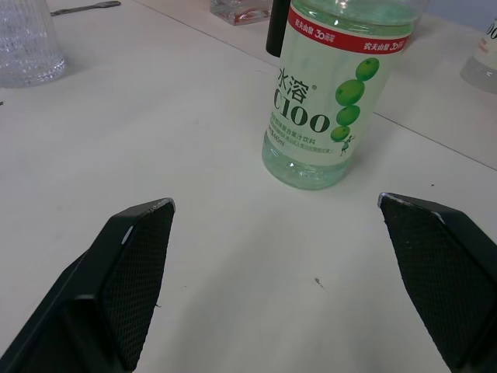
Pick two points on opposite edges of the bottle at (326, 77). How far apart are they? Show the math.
True size ≈ 5.9 cm
Edge pixels: (281, 55), (375, 101)
Apparent size = √((375 - 281)² + (101 - 55)²) = 105 px
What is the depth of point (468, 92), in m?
0.353
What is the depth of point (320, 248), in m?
0.176
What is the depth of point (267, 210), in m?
0.191
